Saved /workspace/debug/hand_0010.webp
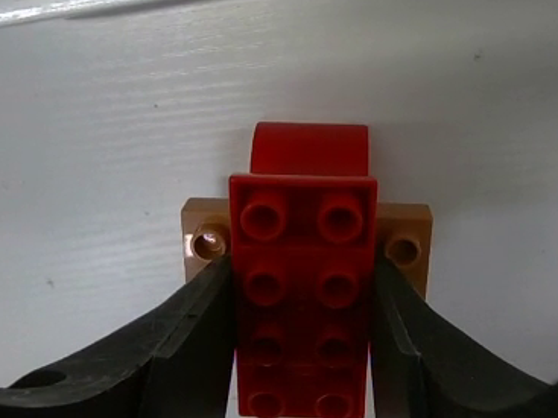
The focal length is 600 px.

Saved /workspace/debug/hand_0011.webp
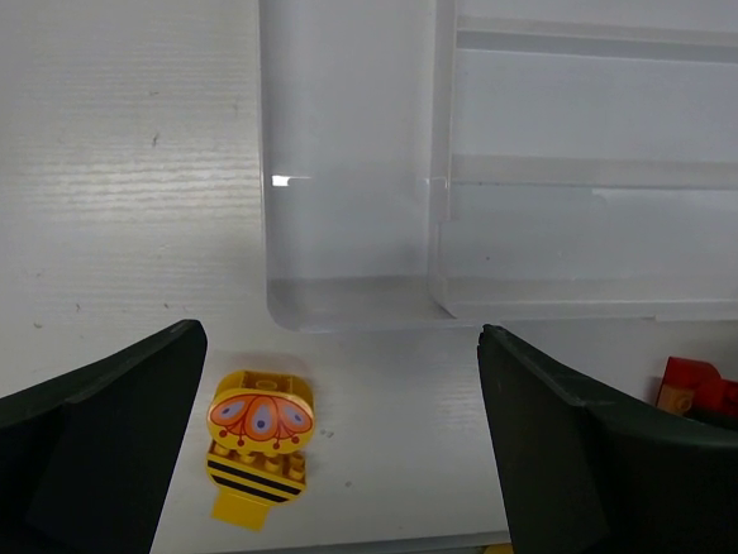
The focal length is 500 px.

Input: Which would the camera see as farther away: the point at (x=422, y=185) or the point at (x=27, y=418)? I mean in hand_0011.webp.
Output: I'd go with the point at (x=422, y=185).
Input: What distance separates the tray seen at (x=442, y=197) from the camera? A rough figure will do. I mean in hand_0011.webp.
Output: 31 centimetres.
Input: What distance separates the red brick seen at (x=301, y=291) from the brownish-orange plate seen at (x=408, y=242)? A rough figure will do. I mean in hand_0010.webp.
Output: 3 centimetres
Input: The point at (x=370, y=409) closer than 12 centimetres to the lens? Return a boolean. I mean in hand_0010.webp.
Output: False
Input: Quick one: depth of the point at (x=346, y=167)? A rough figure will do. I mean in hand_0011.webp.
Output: It's roughly 30 centimetres from the lens.
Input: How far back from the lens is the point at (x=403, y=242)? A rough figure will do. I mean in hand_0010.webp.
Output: 15 centimetres from the camera.
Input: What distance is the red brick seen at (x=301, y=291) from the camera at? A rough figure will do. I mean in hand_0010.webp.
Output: The red brick seen at (x=301, y=291) sits about 14 centimetres away.
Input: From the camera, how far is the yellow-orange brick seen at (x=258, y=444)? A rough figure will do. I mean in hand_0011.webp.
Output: 29 centimetres, roughly.
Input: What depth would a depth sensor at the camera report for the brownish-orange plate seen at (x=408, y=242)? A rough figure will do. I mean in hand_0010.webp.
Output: I'd estimate 15 centimetres.
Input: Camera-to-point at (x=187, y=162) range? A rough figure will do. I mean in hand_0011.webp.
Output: Roughly 29 centimetres.
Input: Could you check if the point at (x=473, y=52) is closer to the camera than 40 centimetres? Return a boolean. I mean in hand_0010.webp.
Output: True
